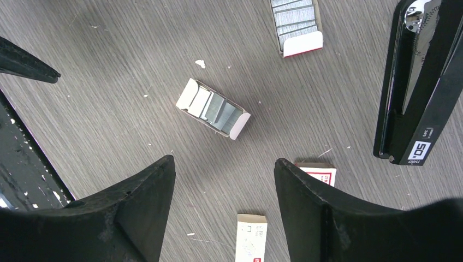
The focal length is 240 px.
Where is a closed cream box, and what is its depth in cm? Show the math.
Location: (251, 237)
Edges: (236, 237), (266, 239)
Apparent size = √((266 - 236)² + (239 - 237)²) = 30 px
True size ≈ 3.1 cm
Depth = focal length × true size / apparent size = 240 × 3.1 / 30 = 24.8 cm
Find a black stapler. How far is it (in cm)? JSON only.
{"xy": [417, 82], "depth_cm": 19.1}
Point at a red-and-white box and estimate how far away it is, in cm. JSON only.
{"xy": [319, 172], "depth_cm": 22.8}
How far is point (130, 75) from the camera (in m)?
0.228
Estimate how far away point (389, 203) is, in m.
0.252
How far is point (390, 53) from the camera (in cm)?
21.9
